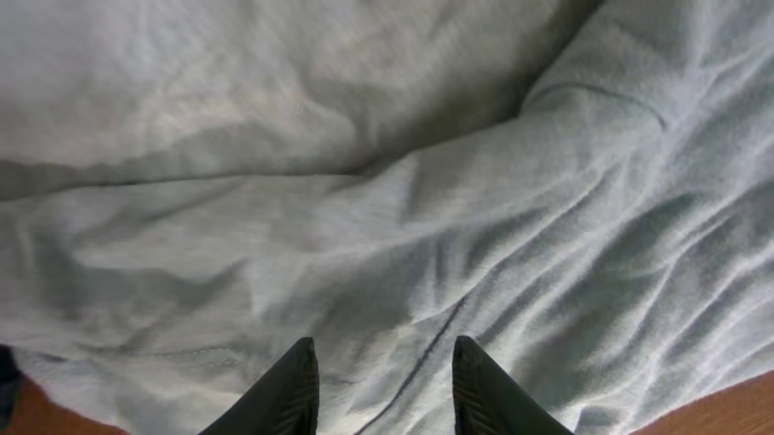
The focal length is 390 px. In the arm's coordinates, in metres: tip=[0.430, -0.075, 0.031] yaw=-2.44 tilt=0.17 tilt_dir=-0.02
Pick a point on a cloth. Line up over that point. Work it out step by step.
Cloth: pixel (380, 177)
Spot straight below the gripper: (392, 317)
Gap right in the picture ≈ -0.003 m
Gap up in the picture ≈ 0.041 m
Picture right, in the arm's axes = (cos(yaw), sin(yaw)) = (cos(-2.44), sin(-2.44)) = (-0.764, -0.645)
Picture up, in the arm's axes = (-sin(yaw), cos(yaw)) = (0.645, -0.764)
Move = gap right × picture right + gap up × picture up = -0.003 × (-0.764, -0.645) + 0.041 × (0.645, -0.764) = (0.029, -0.029) m
New position = tip + move = (0.430, -0.075) + (0.029, -0.029) = (0.459, -0.104) m
Length of the move = √(0.029² + (-0.029)²) = 0.041 m
Lined up before the move (within 0.02 m)? 0.041 ≥ 0.02, so no
